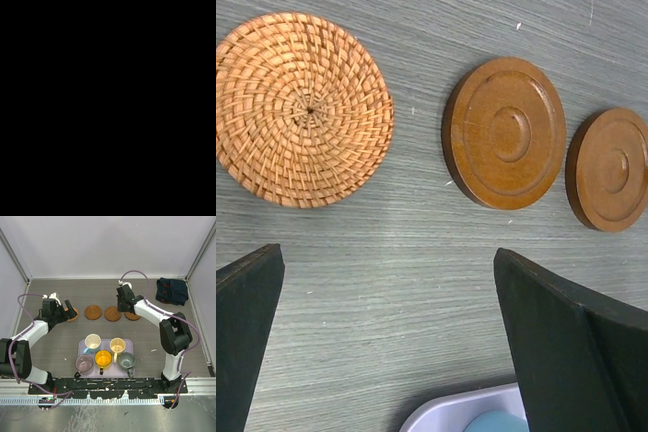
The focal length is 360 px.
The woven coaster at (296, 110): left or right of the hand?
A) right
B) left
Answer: B
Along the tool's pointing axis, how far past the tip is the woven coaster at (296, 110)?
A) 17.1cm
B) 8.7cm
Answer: B
